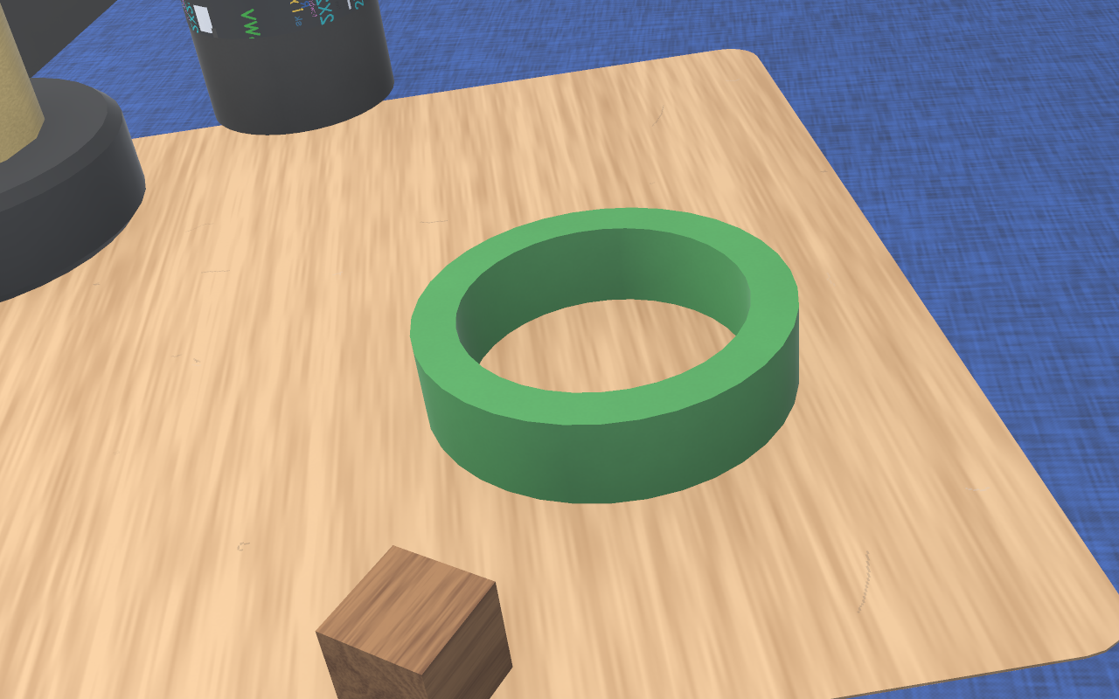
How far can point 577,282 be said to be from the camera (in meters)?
0.35

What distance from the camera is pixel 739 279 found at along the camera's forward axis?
32.2 centimetres

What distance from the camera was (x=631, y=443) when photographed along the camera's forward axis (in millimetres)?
277

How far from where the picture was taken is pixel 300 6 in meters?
0.46

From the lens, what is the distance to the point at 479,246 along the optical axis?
1.130ft

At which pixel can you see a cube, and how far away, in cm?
(416, 633), 22.7 cm

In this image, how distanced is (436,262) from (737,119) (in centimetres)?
13.3

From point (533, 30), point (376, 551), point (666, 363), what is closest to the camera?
point (376, 551)

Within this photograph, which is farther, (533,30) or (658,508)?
(533,30)

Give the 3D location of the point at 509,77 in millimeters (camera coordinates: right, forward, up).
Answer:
(-21, 507, 113)

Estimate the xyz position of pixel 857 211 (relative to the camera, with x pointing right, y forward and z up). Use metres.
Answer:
(0.094, 0.384, 0.044)

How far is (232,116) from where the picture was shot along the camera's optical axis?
1.599 ft

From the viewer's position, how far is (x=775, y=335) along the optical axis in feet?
0.96

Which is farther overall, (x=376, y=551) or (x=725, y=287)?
(x=725, y=287)

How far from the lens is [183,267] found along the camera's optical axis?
0.40 m

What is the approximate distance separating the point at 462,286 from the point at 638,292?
0.06 meters

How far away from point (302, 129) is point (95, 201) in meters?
0.10

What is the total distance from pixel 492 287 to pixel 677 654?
0.13m
